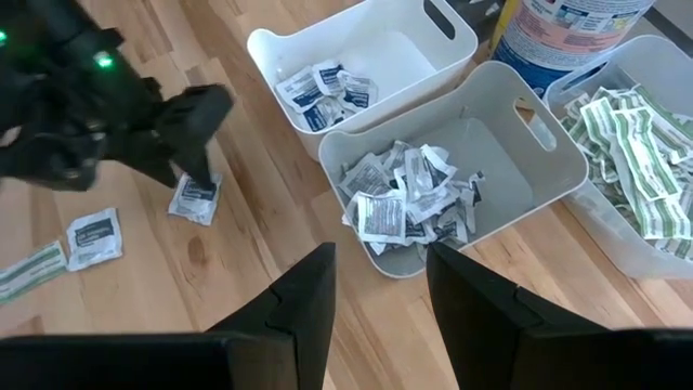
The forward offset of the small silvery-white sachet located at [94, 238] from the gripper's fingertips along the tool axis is 22.0 centimeters.
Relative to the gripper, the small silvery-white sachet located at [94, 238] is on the left.
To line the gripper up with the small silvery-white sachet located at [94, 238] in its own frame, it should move 27.5 centimeters left and 11.1 centimeters down.
